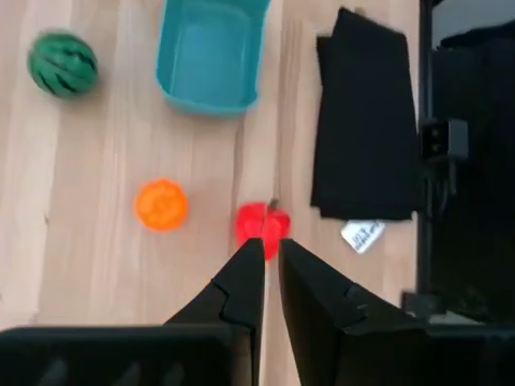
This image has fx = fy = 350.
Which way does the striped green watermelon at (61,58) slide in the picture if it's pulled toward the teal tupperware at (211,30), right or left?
right
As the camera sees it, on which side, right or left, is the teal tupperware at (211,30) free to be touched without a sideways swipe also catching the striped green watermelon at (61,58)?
right
